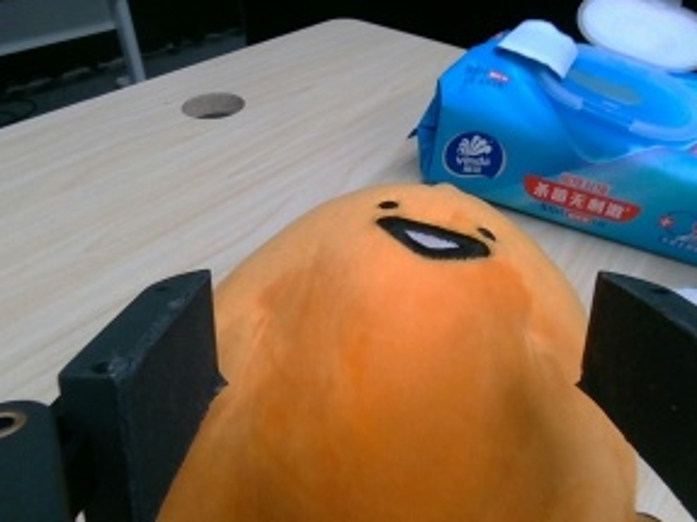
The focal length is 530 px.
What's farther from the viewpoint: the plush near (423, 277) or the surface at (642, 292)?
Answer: The plush near (423, 277).
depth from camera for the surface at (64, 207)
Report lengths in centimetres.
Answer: ~31.7 centimetres.
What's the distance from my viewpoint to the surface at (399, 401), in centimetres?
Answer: ~8.7 centimetres.
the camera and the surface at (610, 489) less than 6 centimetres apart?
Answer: No.
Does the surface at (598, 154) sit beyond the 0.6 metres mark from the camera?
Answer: No.
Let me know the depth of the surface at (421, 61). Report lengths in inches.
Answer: ~19.6 inches.
